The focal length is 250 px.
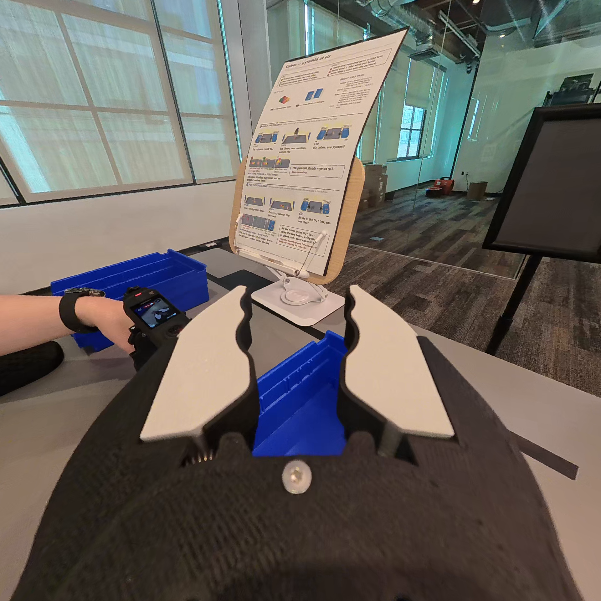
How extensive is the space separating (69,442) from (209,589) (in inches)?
18.87

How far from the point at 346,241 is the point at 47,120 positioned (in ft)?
9.97

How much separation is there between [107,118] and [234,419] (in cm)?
334.2

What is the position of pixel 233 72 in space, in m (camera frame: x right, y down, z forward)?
(-0.784, -2.655, 2.932)

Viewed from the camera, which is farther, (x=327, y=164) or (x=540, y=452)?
(x=327, y=164)

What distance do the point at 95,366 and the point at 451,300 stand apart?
220.4 centimetres

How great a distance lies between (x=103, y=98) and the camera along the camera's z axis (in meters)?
2.27

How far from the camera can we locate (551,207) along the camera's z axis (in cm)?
58.7

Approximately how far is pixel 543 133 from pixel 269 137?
0.59m

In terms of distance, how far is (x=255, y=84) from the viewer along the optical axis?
2.99 m

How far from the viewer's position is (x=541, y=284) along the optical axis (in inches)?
85.77

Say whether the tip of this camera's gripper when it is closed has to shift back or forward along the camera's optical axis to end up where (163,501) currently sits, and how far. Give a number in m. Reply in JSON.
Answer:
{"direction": "back", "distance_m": 0.099}

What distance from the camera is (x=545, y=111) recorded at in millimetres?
521

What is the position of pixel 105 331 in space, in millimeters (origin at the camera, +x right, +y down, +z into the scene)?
(-266, 42, 343)

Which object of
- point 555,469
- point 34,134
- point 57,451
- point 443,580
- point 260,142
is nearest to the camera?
point 443,580

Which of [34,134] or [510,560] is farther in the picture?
[34,134]

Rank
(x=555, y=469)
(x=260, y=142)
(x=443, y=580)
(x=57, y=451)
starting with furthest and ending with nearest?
1. (x=260, y=142)
2. (x=57, y=451)
3. (x=555, y=469)
4. (x=443, y=580)

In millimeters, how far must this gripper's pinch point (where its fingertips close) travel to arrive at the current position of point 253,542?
114

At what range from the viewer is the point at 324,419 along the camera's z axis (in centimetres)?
37.3

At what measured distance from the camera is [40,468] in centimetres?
33.2

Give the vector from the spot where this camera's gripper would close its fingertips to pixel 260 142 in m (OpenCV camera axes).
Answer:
(-0.088, -0.345, 0.416)

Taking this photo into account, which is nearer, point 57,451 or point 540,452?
point 540,452

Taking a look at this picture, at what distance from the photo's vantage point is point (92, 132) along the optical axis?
2.29m

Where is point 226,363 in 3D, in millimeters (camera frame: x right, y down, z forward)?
(-24, 20, 81)

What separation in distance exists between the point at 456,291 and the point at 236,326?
242.3cm

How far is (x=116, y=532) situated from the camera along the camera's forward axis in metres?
0.04

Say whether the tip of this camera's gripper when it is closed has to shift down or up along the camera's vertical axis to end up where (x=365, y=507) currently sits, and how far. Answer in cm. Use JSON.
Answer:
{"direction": "down", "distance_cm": 4.4}
